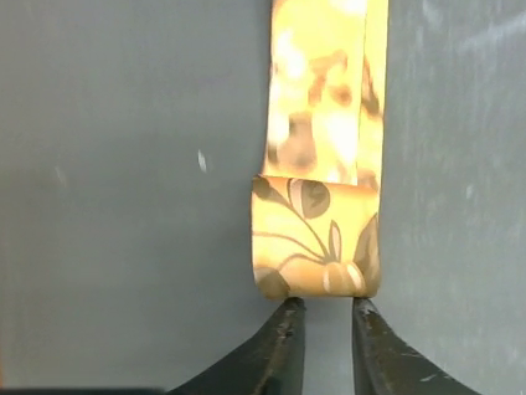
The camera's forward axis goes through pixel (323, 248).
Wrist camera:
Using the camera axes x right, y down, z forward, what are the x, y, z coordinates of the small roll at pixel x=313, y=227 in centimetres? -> (-0.3, -0.5, 12.7)
